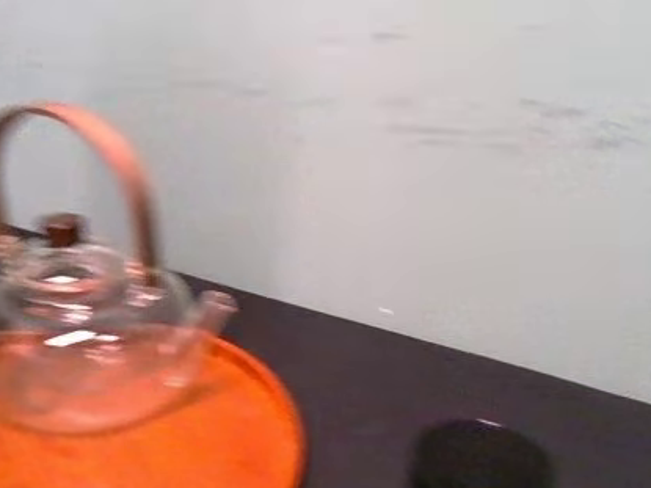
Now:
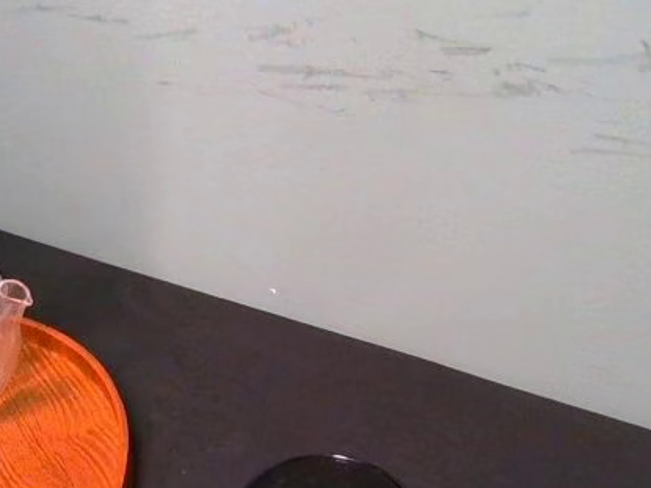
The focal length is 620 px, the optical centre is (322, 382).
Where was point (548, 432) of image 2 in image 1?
[632, 424]
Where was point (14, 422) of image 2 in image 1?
[195, 408]
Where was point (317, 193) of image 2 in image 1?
[428, 228]
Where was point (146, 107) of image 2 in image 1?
[282, 160]
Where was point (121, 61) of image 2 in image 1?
[263, 124]
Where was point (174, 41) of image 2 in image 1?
[311, 108]
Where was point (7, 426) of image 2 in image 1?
[189, 410]
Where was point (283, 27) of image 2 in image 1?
[406, 96]
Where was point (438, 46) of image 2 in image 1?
[537, 110]
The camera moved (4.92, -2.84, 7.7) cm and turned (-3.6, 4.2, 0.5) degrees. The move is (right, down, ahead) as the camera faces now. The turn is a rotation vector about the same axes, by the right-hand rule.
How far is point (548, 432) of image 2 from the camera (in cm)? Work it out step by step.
In image 1: (632, 424)
Lens distortion: small
Corrected for the turn = (632, 424) rotated by (3.6, -4.2, -0.5) degrees = (577, 382)
Parallax in y = 382 - 432 = -50 px
Pixels from centre = 382 - 382 = 0 px
Depth = (focal length * move down - pixels from centre * move ahead) / parallax = (620 * (-2.84) - 0 * 7.7) / (-50) = (-1760.8 - 0) / (-50) = -1760.8 / (-50) = 35.2 cm
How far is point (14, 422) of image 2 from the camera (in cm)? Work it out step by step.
In image 1: (195, 408)
Lens distortion: small
Corrected for the turn = (195, 408) rotated by (3.6, -4.2, -0.5) degrees = (147, 370)
Parallax in x = 147 - 14 = 133 px
Pixels from centre = 147 - 322 = -175 px
Depth = (focal length * move right - pixels from centre * move ahead) / parallax = (620 * 4.92 - (-175) * 7.7) / 133 = (3050.4 - (-1347.5)) / 133 = 4397.9 / 133 = 33.1 cm
